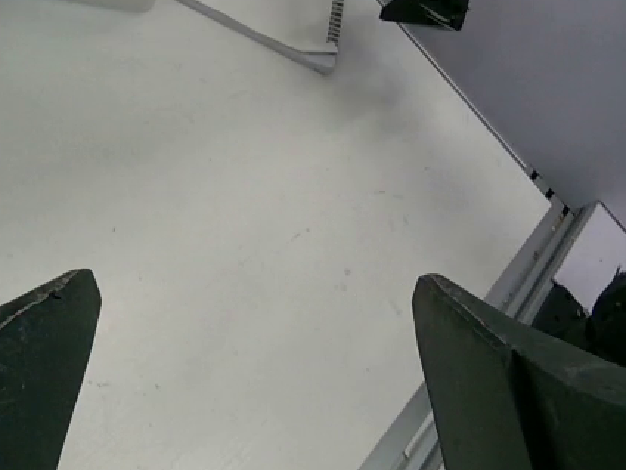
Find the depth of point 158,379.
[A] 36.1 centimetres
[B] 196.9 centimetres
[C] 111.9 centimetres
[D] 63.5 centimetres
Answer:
A
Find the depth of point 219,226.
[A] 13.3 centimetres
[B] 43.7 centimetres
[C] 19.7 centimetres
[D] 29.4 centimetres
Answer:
B
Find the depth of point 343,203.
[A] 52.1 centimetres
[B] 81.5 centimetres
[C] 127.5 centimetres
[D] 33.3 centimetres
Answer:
A
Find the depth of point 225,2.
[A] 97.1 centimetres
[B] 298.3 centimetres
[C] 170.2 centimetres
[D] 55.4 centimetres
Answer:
D
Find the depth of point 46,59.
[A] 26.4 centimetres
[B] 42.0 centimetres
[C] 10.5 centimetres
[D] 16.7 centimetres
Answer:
B
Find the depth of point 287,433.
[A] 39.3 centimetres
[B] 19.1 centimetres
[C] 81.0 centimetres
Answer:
A
